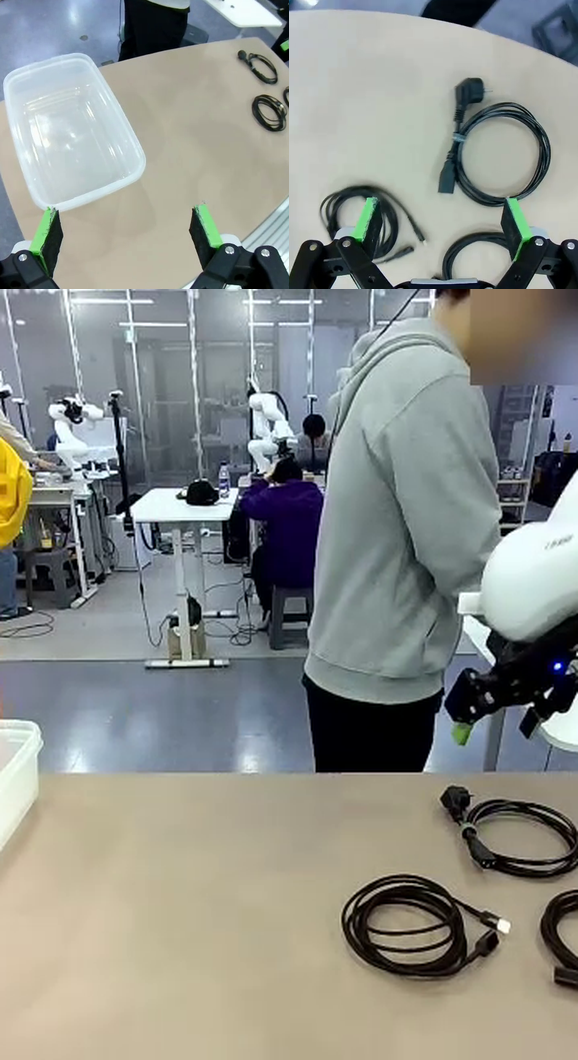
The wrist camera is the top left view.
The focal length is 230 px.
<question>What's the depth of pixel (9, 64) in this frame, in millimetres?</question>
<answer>1691 mm</answer>
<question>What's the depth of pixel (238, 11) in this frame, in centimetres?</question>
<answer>112.5 cm</answer>
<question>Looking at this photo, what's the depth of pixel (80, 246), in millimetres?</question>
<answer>420 mm</answer>
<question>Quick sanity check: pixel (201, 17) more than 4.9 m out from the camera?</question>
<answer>no</answer>
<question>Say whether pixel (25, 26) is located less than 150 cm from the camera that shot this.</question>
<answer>no</answer>
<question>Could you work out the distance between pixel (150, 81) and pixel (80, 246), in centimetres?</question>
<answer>47.8 cm</answer>
